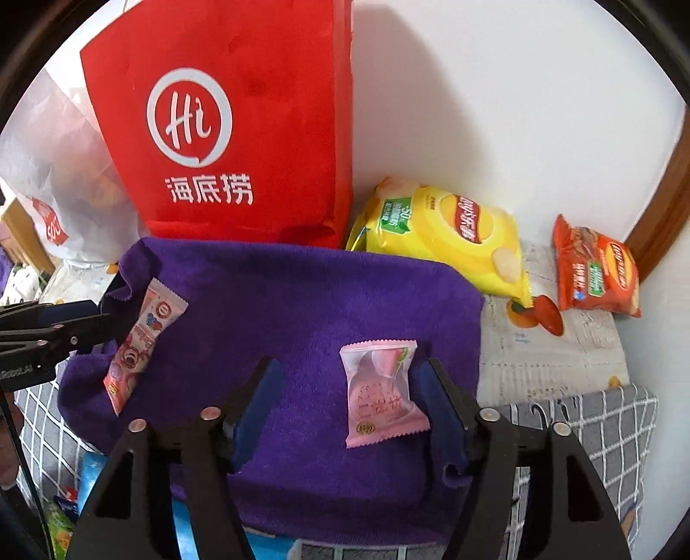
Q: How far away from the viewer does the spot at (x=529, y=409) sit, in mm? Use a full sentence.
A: The range from the camera to the spot at (x=529, y=409) is 163mm.
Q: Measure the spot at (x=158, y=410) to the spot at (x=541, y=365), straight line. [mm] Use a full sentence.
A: The vector from the spot at (x=158, y=410) to the spot at (x=541, y=365) has a length of 335mm.
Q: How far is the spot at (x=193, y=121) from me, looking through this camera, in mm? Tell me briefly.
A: The spot at (x=193, y=121) appears at a camera distance of 134mm.
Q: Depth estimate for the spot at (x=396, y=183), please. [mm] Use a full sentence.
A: Looking through the camera, the spot at (x=396, y=183) is about 263mm away.
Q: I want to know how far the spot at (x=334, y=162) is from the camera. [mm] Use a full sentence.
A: The camera sees the spot at (x=334, y=162) at a depth of 157mm.
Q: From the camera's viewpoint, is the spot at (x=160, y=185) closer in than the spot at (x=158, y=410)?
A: No
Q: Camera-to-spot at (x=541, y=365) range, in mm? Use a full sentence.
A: Relative to the camera, the spot at (x=541, y=365) sits at a depth of 194mm.
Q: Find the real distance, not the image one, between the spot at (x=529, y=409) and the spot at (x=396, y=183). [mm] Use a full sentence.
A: The distance separating the spot at (x=529, y=409) and the spot at (x=396, y=183) is roughly 252mm.
